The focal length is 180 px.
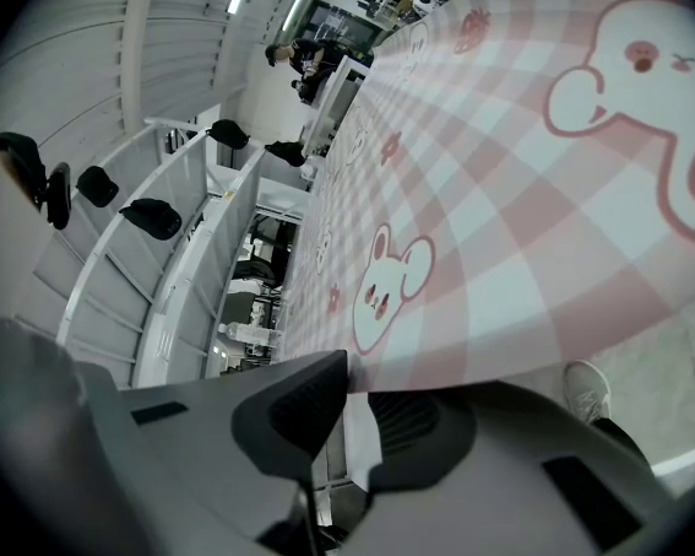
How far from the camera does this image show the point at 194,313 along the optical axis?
0.664 metres

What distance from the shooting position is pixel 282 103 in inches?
118.41

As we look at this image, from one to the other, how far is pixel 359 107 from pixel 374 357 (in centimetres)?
47.0

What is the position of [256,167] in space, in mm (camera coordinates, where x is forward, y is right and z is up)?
(966, -566, 661)

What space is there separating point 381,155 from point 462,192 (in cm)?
13.0

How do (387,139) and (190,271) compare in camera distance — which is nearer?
(387,139)

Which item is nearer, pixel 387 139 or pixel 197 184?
pixel 387 139

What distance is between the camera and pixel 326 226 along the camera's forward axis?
0.318 metres

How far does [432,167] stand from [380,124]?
0.511ft

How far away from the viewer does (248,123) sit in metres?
3.273

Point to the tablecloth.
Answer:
(521, 196)

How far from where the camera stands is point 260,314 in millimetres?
1317

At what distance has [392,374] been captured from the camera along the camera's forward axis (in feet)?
0.325

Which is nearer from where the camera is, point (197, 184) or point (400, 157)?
point (400, 157)

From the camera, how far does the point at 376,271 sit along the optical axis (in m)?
0.128

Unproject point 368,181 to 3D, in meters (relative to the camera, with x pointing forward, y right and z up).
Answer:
(0.180, 0.021, 0.103)

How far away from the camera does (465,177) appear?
6.5cm

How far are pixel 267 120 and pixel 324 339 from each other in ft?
16.874
